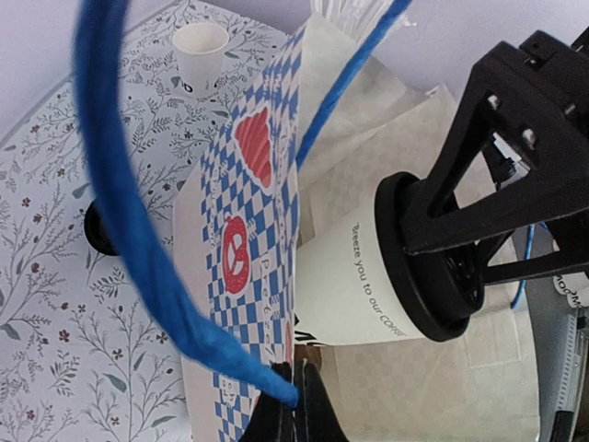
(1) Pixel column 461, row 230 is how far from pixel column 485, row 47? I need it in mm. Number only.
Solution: 635
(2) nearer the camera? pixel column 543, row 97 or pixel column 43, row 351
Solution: pixel column 543, row 97
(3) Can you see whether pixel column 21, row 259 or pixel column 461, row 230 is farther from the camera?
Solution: pixel column 21, row 259
